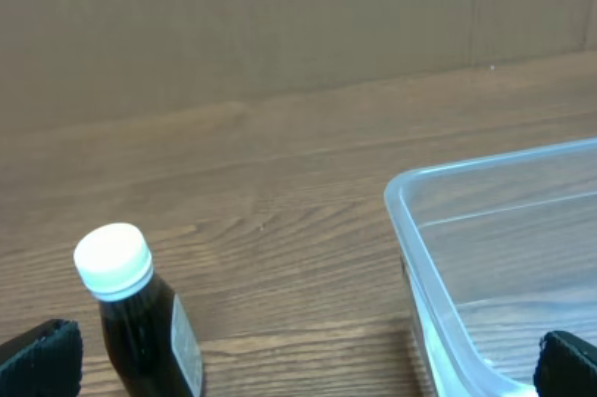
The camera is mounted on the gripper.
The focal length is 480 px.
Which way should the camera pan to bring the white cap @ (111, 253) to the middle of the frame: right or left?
left

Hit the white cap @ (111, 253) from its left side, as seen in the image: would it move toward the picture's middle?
yes

